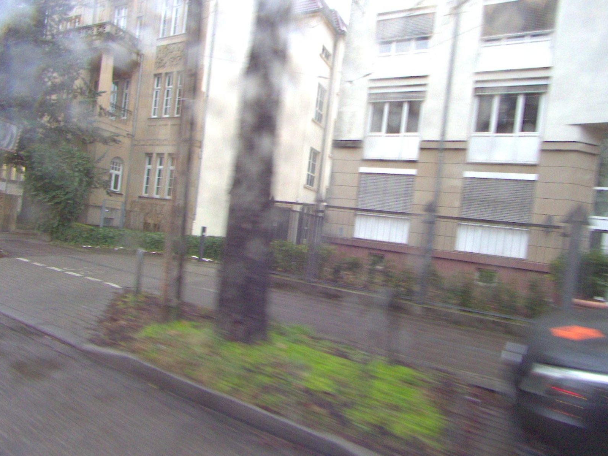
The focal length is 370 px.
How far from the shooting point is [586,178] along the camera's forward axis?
11316mm

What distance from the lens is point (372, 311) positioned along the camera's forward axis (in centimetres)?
747

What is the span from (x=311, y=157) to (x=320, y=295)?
1794cm

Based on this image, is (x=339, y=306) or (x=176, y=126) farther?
(x=339, y=306)

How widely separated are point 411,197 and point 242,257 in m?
10.4

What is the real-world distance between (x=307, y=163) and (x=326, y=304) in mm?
16156

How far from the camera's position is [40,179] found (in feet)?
41.2

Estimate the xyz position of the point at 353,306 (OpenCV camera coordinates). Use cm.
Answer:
(105, 158, 780)

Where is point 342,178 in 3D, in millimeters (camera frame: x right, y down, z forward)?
(1523, -1863, 14715)

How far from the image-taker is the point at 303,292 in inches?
336

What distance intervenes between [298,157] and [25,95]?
510 inches

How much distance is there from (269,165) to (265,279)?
128 cm

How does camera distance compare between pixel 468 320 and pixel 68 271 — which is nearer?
pixel 468 320

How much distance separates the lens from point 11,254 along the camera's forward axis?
390 inches

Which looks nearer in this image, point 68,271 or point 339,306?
point 339,306

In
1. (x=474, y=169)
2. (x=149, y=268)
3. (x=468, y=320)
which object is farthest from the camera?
(x=474, y=169)

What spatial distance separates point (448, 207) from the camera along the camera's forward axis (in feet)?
42.0

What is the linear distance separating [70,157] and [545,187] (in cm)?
1541

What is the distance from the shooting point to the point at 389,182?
13884mm

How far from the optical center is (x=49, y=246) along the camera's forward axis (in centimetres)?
1226

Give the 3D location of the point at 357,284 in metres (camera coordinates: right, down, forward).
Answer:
(1.40, 1.45, 9.82)

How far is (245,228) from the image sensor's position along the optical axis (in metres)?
4.29

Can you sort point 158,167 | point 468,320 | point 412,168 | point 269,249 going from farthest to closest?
point 158,167
point 412,168
point 468,320
point 269,249
